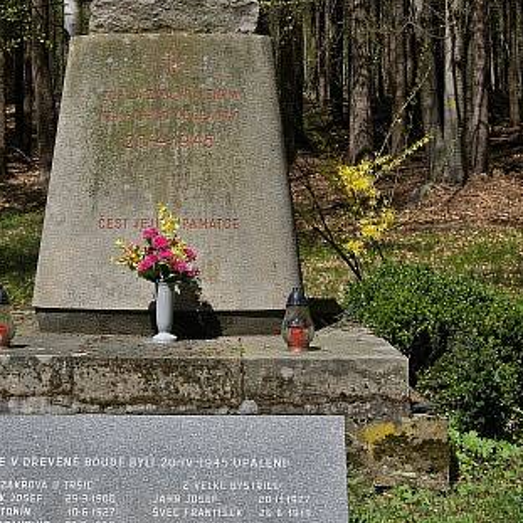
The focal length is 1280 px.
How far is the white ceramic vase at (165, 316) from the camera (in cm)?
665.6
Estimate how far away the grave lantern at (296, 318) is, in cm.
647.7
